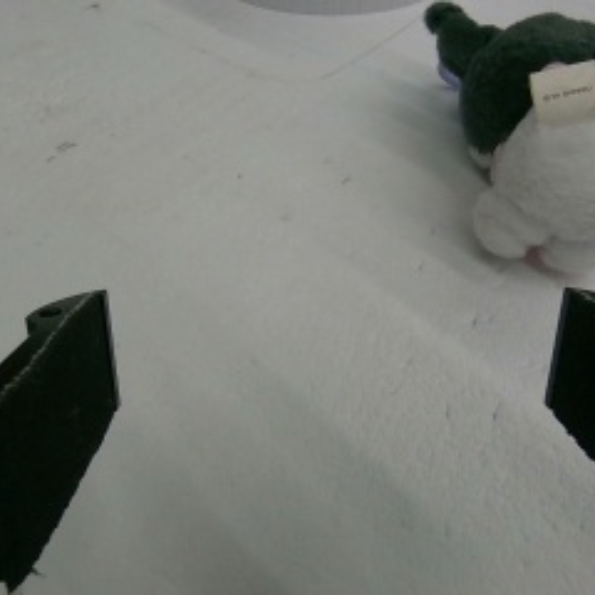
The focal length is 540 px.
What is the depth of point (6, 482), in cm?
6.7
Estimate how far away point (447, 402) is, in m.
0.159
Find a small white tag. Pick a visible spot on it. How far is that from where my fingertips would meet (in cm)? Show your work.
Where the fingertips would meet: pixel (316, 338), depth ≈ 11.2 cm
Small white tag: pixel (566, 85), depth ≈ 15.4 cm
Ahead = object depth - fingertip depth = 15.4 - 11.2 = 4.2 cm
Right of the fingertips ≈ 7.5 cm
Down from the fingertips ≈ -7.0 cm
Straight-line distance = sqrt(ahead^2 + right^2 + down^2) = sqrt(4.2^2 + 7.5^2 + (-7.0)^2) = 11.1 cm
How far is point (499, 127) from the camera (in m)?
0.193
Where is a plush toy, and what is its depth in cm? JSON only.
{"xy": [568, 204], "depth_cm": 15.6}
